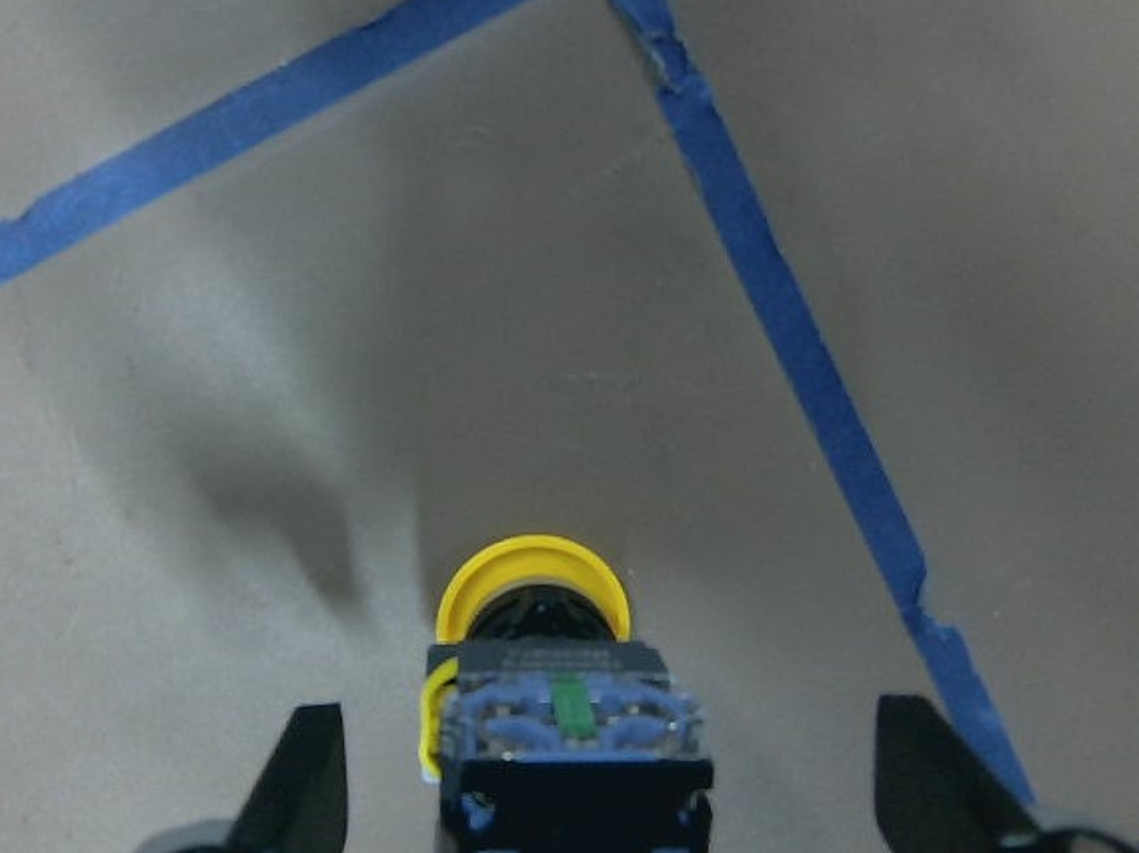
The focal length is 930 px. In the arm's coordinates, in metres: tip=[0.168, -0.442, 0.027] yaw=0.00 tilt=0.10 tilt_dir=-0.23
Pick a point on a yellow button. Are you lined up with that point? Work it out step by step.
Yellow button: pixel (531, 591)
Where the gripper would land: (604, 727)
Error right in the image ≈ -0.011 m
Error up in the image ≈ 0.019 m
Image right, in the arm's axes = (cos(yaw), sin(yaw)) = (cos(0.00), sin(0.00)) = (1.000, 0.000)
Image up, in the arm's axes = (-sin(yaw), cos(yaw)) = (0.000, 1.000)
Move = error right * image right + error up * image up = -0.011 * (1.000, 0.000) + 0.019 * (0.000, 1.000) = (-0.011, 0.019) m
Goal = tip + move = (0.168, -0.442) + (-0.011, 0.019) = (0.157, -0.423) m
Distance to move = sqrt((-0.011)^2 + 0.019^2) = 0.022 m
Lined up (within 0.02 m)? 0.022 >= 0.02, so no
